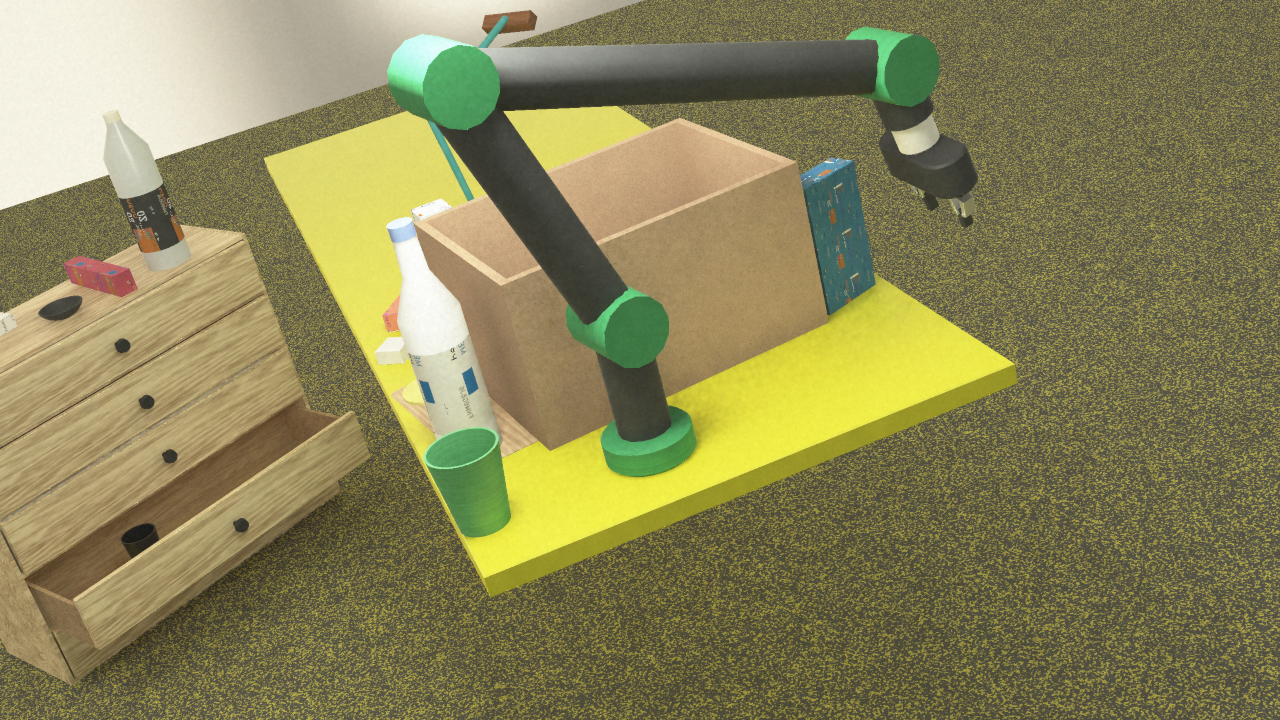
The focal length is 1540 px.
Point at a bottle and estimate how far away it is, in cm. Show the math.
Location: (438, 342)
Edges: (405, 346), (466, 326)
Size in pixels = √((466 - 405)² + (346 - 326)²) = 64 px
Real size ≈ 7.4 cm
Distance = focal length × real size / size in pixels = 1540 × 7.4 / 64 = 178.1 cm
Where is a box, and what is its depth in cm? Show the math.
Location: (838, 231)
Edges: (825, 161), (852, 299)
Size in pixels = √((852 - 825)² + (299 - 161)²) = 141 px
Real size ≈ 18.4 cm
Distance = focal length × real size / size in pixels = 1540 × 18.4 / 141 = 201.0 cm
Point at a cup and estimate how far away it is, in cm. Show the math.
Location: (471, 482)
Edges: (453, 432), (501, 528)
Size in pixels = √((501 - 453)² + (528 - 432)²) = 107 px
Real size ≈ 12.0 cm
Distance = focal length × real size / size in pixels = 1540 × 12.0 / 107 = 172.7 cm
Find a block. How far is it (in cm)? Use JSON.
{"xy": [392, 352], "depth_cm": 214.1}
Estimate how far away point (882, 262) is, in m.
3.746
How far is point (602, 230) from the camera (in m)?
2.097
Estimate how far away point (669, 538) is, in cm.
289.5
